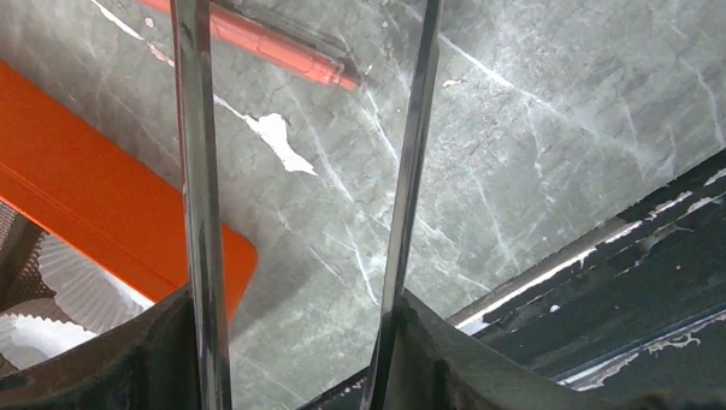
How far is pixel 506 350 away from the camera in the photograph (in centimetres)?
27.6

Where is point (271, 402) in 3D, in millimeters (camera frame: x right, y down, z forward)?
(-62, 134, 342)

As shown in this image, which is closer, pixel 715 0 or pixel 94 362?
pixel 94 362

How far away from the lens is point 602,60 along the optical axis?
0.621 ft

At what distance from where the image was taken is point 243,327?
30.2 cm

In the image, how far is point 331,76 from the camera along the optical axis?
198 millimetres

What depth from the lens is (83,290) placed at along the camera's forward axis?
27.3 cm

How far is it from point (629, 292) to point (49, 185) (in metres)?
0.255

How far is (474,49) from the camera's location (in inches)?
7.60

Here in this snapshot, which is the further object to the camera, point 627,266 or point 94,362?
point 627,266

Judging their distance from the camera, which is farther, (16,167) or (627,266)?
(627,266)

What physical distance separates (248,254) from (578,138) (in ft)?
0.521

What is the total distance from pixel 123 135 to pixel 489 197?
0.169 meters

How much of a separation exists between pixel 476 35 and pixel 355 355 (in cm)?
18.9

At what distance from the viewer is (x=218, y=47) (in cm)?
20.6

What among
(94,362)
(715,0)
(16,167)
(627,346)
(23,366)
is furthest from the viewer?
(23,366)

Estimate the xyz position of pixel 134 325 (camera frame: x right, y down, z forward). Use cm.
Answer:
(-4.6, 2.4, 10.1)

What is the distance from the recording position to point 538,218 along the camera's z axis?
229 millimetres

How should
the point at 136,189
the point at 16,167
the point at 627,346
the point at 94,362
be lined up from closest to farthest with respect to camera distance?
the point at 94,362, the point at 16,167, the point at 136,189, the point at 627,346

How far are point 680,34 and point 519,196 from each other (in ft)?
0.257

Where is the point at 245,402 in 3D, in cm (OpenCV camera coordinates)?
(-8.2, 13.7, 34.8)

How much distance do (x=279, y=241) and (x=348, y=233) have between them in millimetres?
36

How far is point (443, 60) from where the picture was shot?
0.197m
